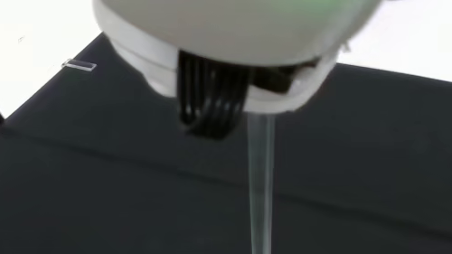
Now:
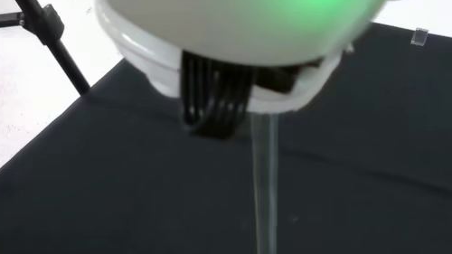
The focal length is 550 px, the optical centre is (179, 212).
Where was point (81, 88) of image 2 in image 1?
out of view
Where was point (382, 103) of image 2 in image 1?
[282, 127]
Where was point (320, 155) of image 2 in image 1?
[224, 177]
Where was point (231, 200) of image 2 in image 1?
[140, 224]
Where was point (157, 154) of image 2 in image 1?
[69, 183]
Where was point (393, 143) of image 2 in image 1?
[290, 164]
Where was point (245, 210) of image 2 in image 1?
[152, 233]
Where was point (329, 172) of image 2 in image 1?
[231, 193]
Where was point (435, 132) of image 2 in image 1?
[328, 152]
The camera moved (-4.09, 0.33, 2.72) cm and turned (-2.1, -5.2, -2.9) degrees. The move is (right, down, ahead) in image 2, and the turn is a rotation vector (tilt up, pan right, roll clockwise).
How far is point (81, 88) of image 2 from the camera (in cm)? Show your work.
In image 1: out of view, so can't triangulate
Estimated depth ≈ 68.9 cm
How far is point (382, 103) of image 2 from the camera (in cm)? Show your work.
In image 1: (282, 127)
Lens distortion: small
Corrected for the turn = (282, 127) rotated by (2.1, 5.2, 2.9) degrees = (340, 111)
Shift in x = 340 - 382 = -42 px
Pixels from centre = 340 - 179 = 161 px
Depth = (focal length × move right - pixels from centre × move ahead) / shift = (550 × (-4.09) - 161 × 2.72) / (-42) = (-2249.5 - 437.92) / (-42) = -2687.42 / (-42) = 64.0 cm
